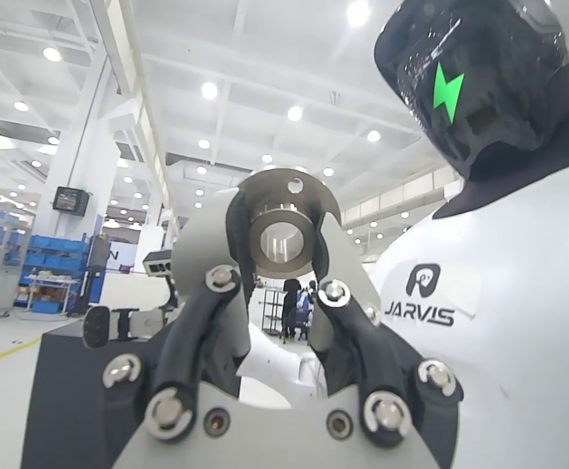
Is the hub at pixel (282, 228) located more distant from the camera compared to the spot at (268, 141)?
Nope.
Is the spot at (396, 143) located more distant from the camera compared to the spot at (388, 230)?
Nope.
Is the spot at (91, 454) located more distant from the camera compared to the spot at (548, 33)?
Yep.
